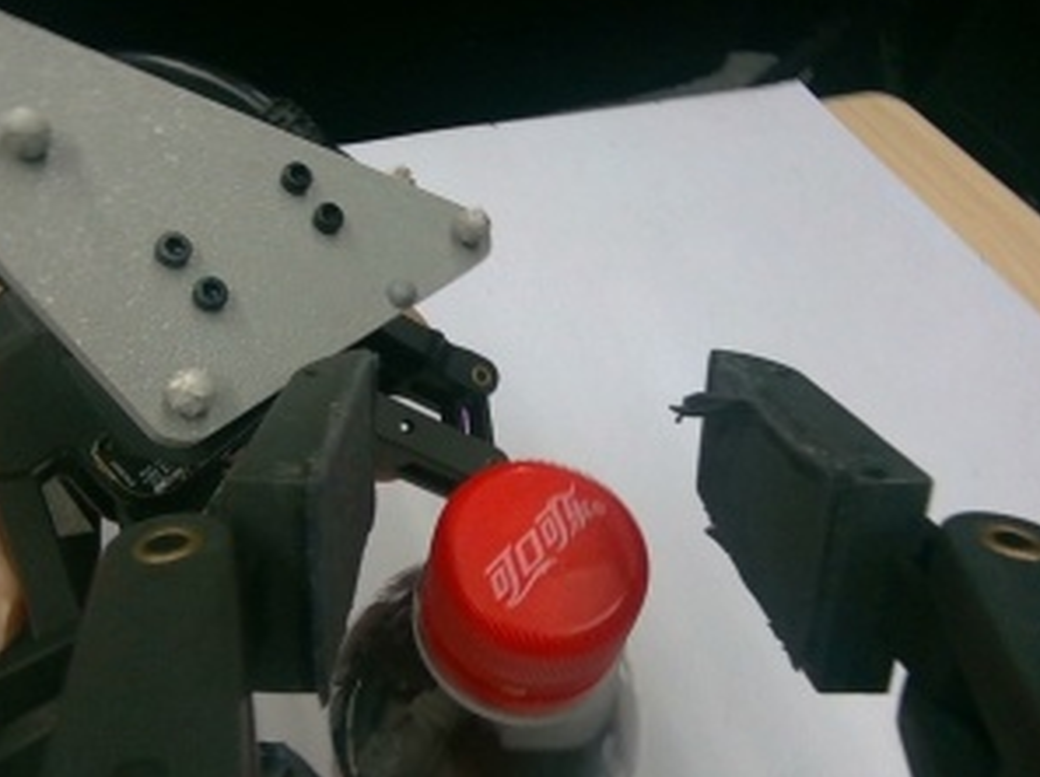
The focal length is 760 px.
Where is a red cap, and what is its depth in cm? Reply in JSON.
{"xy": [537, 565], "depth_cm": 10.6}
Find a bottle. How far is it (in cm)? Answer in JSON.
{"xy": [481, 694], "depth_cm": 10.8}
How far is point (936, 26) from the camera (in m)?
1.325
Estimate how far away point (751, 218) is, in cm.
45.7
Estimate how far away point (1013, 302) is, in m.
0.421
